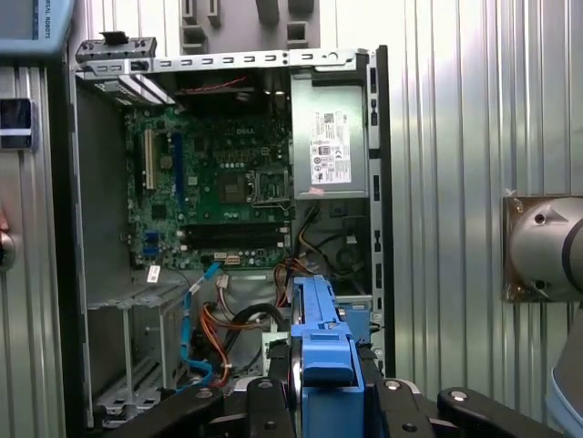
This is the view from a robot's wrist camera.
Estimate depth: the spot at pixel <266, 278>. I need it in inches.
21.3 in

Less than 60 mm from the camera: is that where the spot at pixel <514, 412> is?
No

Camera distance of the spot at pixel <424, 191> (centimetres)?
54.0 cm

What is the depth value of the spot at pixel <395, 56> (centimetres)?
53.6 cm

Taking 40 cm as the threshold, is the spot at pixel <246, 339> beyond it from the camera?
Yes

